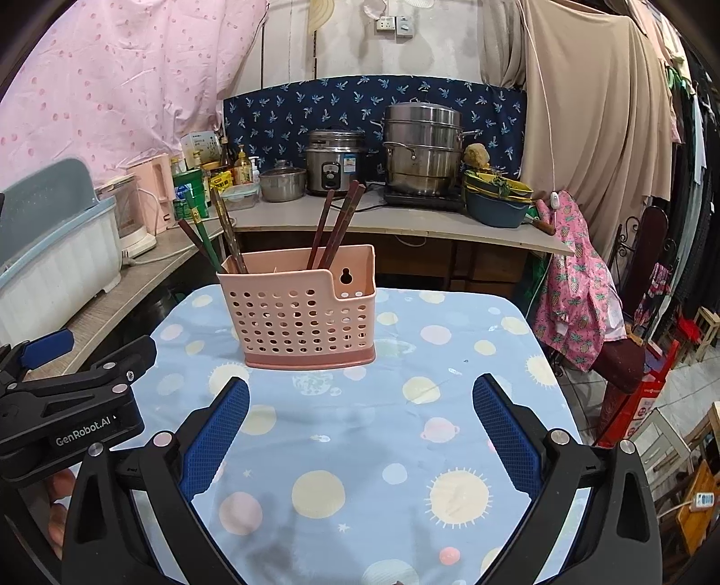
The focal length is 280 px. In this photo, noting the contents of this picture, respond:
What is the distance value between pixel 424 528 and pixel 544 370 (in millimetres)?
284

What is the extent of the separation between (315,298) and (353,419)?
0.475 feet

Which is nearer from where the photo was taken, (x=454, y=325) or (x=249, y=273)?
(x=249, y=273)

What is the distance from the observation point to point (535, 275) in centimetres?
86.7

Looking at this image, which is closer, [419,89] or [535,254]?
[535,254]

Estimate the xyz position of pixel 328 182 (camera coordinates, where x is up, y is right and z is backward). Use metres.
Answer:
(0.441, -0.124, -0.960)

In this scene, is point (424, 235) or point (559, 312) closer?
point (424, 235)

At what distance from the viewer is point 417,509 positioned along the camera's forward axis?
0.208m

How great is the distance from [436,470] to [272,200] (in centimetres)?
100.8

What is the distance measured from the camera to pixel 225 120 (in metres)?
1.067

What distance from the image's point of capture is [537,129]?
2.698 feet

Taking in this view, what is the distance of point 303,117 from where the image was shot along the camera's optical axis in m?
1.059

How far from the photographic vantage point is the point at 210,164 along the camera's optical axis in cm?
101.7

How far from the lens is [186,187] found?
0.726 m

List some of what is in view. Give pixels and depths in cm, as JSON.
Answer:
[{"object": "pink holder", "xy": [303, 311], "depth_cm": 31.6}]

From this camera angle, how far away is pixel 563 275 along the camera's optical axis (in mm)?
782

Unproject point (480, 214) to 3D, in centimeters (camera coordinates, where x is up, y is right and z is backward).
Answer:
(28.0, 37.9, -80.2)

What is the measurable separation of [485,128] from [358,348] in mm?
1157
